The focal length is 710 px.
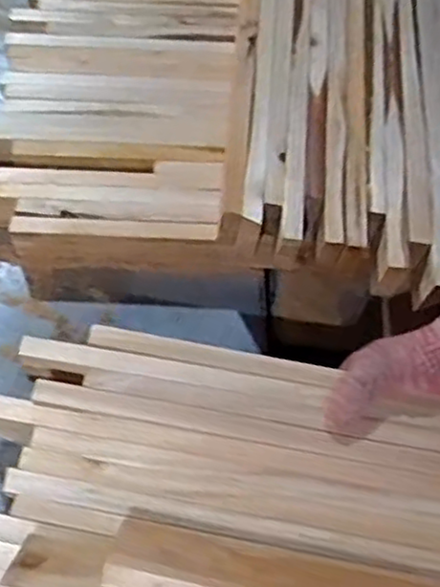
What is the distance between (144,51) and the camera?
793mm

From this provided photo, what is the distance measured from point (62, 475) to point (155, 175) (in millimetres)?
312

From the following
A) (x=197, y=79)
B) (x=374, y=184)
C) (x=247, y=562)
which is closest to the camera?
(x=247, y=562)

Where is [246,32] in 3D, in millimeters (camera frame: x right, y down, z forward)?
(29, -282, 749)

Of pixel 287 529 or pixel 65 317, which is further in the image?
pixel 65 317

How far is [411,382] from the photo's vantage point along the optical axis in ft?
1.946

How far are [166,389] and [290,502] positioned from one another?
0.430 feet

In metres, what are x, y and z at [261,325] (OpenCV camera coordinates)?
(0.042, 0.032, 0.729)

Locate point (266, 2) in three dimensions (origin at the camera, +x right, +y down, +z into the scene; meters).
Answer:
(0.056, -0.349, 0.830)

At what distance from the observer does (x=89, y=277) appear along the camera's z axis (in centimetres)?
73.6

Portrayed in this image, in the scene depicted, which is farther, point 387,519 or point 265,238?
point 265,238

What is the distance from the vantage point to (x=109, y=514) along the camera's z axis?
0.556m

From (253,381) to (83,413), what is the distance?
0.470 feet

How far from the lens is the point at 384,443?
0.594 meters

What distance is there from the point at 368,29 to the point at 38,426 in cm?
53.3

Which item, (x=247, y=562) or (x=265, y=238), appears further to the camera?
(x=265, y=238)

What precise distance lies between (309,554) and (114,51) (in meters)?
0.559

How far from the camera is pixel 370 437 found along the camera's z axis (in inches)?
23.46

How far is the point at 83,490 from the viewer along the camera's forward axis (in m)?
0.563

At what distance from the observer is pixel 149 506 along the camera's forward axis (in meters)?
0.559

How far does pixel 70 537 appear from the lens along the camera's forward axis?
0.545 metres

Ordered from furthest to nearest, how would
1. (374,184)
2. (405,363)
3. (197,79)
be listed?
(197,79)
(374,184)
(405,363)

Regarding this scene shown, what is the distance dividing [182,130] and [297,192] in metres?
0.167
